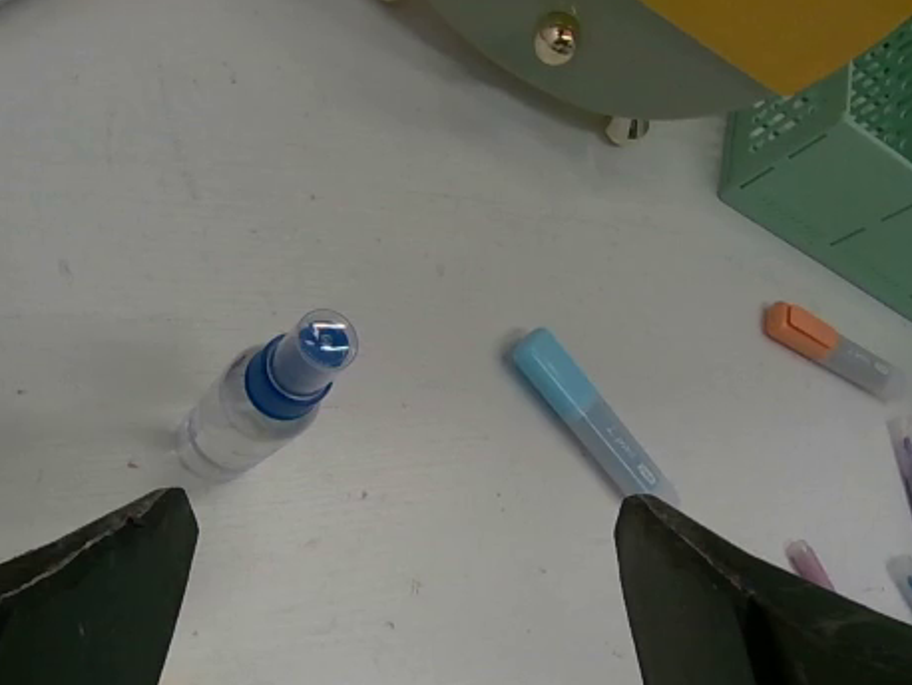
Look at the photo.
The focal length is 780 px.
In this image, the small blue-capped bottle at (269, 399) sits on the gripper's left.
